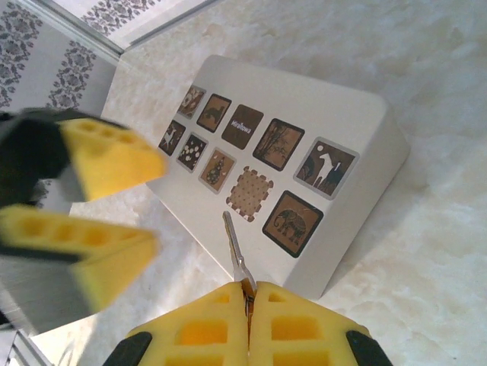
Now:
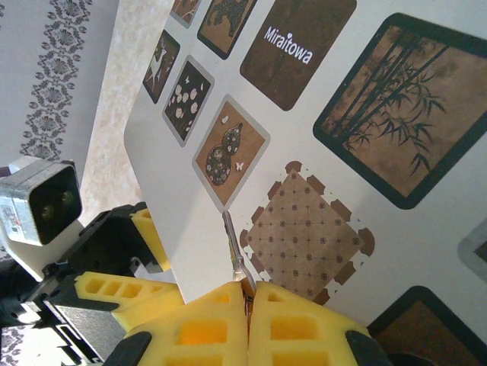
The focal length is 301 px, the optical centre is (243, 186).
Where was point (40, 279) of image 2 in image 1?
hidden
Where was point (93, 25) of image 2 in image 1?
[88, 93]
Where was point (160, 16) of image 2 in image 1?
[155, 90]
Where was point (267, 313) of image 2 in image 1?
on the gripper
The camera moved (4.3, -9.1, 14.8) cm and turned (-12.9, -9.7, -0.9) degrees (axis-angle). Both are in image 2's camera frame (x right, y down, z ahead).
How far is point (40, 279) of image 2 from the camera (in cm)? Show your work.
In image 1: hidden, so can't triangulate
Estimated depth ≈ 20.3 cm
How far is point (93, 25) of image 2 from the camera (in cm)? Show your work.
In image 1: (88, 93)
Lens distortion: small
Corrected for the turn = (88, 93) rotated by (12.9, 9.7, 0.9) degrees = (138, 20)
Shift in x = 138 - 93 = 45 px
Pixels from centre = 138 - 243 = -105 px
Depth = (focal length × move right - pixels from centre × move ahead) / shift = (301 × 4.3 - (-105) × 14.8) / 45 = (1294.3 - (-1554)) / 45 = 2848.3 / 45 = 63.3 cm
